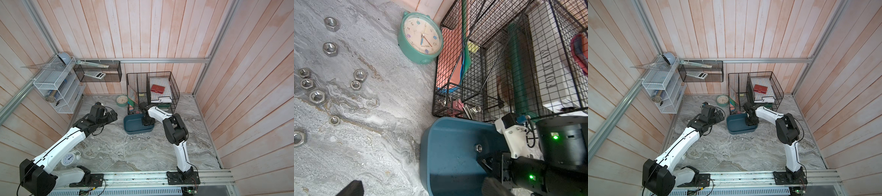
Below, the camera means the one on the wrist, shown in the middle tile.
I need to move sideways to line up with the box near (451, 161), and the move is seven centimetres to the right.
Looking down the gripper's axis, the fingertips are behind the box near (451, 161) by seventeen centimetres.
